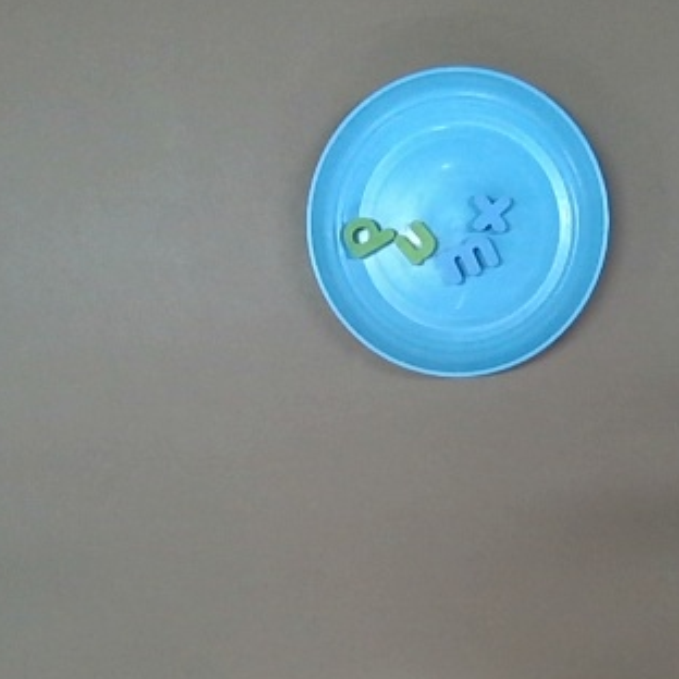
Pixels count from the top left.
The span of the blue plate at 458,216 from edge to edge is 199 mm.
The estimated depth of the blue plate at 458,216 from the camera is 573 mm.
